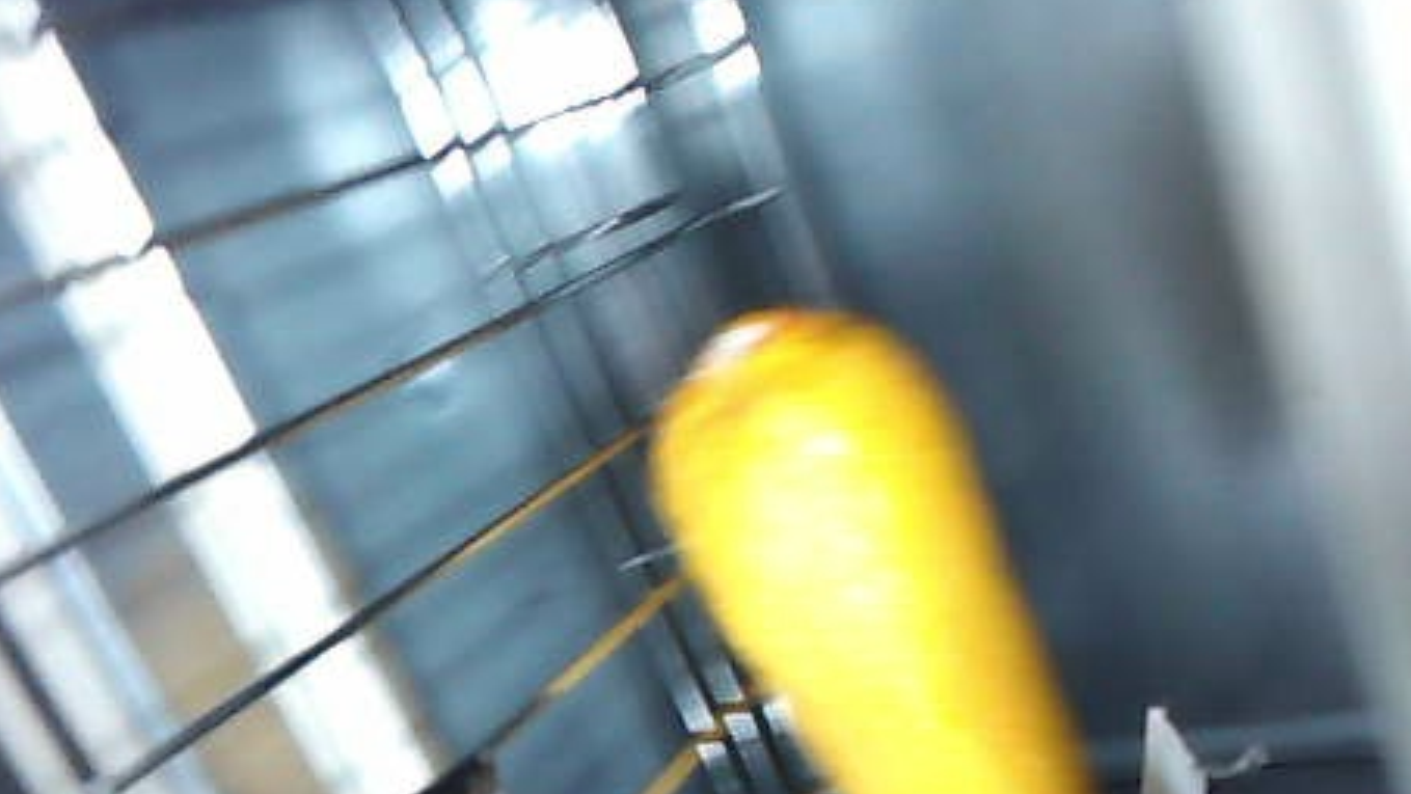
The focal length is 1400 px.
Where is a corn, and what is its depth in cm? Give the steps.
Position in the image: (873, 639)
Opposite edges: (780, 704), (1027, 600)
Size in the image = √((1027 − 780)² + (704 − 600)²) = 268 px
Real size ≈ 4.4 cm
Distance from the camera = focal length × real size ÷ size in the image = 1400 × 4.4 ÷ 268 = 23.0 cm
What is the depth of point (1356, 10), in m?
0.12
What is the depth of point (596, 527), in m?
0.29
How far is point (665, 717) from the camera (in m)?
0.30
